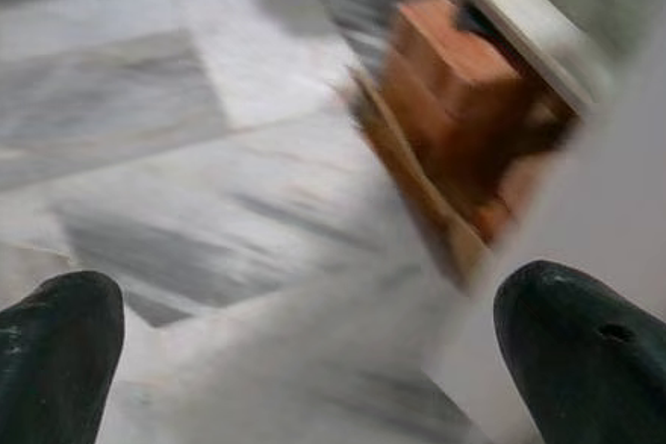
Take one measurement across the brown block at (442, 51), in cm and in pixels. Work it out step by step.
Actual span ≈ 21.7 cm
Edge pixels: (397, 12), (507, 108)
Span in the image = √((507 - 397)² + (108 - 12)²) = 146 px
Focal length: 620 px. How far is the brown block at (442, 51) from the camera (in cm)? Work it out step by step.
Distance from the camera = focal length × actual span / span in the image = 620 × 21.7 / 146 = 92.2 cm
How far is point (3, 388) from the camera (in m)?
0.064
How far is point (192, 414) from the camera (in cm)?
77.2
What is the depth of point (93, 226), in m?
0.900
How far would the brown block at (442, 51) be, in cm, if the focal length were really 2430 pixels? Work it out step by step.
Distance from the camera = focal length × actual span / span in the image = 2430 × 21.7 / 146 = 361.2 cm
